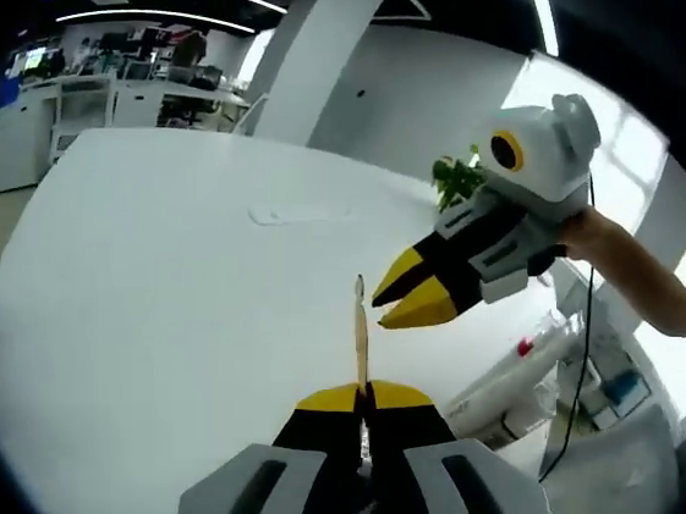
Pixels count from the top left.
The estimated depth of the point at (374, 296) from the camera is 7.1 in.
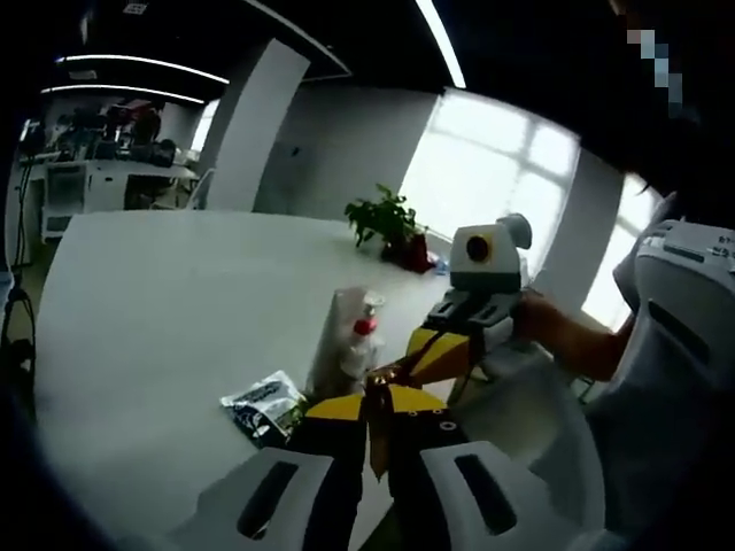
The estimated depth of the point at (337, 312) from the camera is 10.4 in.
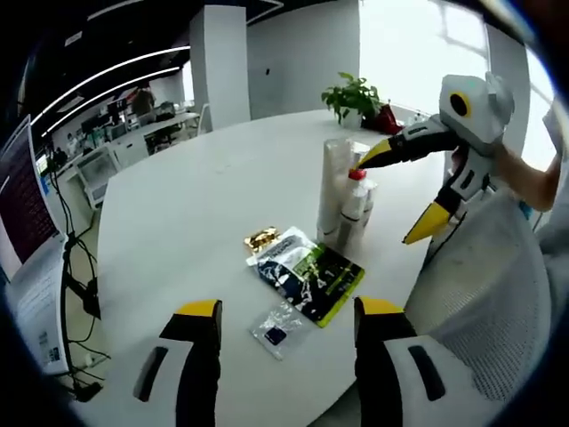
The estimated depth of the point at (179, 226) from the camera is 14.6 in.
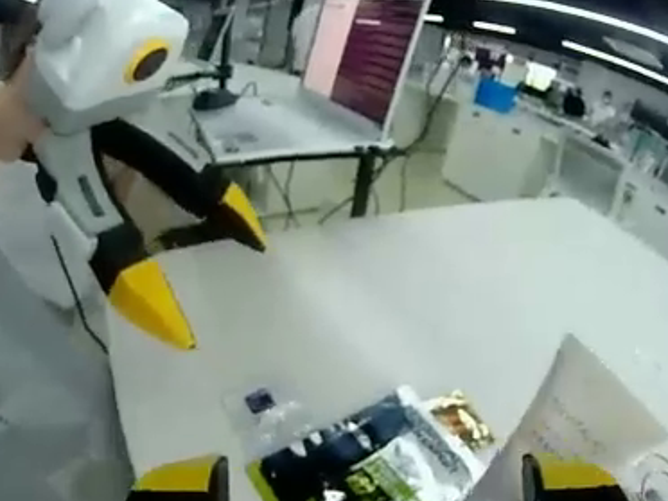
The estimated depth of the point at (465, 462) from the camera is 10.1 in.
